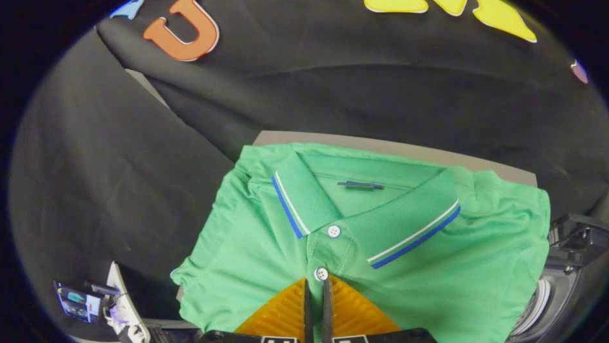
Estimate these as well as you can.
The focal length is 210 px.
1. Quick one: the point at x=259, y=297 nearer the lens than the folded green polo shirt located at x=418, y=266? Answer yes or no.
No.
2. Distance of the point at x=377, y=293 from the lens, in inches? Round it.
About 4 in.
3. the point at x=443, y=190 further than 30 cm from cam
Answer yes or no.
No.
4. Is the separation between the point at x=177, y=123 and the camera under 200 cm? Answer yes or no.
Yes.
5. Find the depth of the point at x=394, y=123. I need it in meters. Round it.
The point at x=394, y=123 sits about 0.58 m away.
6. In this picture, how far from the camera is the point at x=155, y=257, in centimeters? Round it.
64 cm or so.
